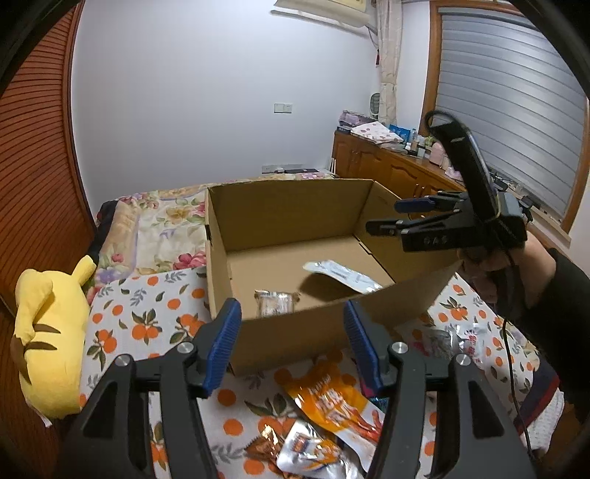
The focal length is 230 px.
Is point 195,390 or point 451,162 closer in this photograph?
point 195,390

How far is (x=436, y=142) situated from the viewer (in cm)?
133.2

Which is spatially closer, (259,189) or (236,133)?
(259,189)

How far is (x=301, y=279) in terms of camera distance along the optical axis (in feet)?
1.140

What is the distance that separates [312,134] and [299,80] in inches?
22.28

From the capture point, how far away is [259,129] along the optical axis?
182.0 cm

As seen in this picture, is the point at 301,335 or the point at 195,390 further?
the point at 301,335

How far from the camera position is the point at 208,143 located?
1710 mm

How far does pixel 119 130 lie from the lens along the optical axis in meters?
1.263

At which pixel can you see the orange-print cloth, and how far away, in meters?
(148, 324), 0.246 meters

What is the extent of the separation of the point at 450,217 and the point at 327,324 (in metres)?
0.147

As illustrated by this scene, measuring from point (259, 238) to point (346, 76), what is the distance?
220.7 cm

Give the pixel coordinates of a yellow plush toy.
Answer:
(52, 339)

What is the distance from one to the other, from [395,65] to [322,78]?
718mm

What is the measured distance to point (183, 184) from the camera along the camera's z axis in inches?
71.65

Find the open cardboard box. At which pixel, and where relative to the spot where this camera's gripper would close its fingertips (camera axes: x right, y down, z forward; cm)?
(295, 332), offset (0.2, 3.7, 4.7)

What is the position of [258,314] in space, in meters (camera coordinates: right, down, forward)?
(-0.044, 0.088, 0.272)

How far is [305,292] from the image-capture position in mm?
327

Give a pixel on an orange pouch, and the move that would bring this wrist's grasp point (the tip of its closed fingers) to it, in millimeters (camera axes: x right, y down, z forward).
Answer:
(332, 405), offset (39, 125, 50)

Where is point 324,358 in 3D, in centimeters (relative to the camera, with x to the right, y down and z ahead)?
(3.7, 13.6, 24.5)

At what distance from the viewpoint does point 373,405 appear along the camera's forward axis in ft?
0.594
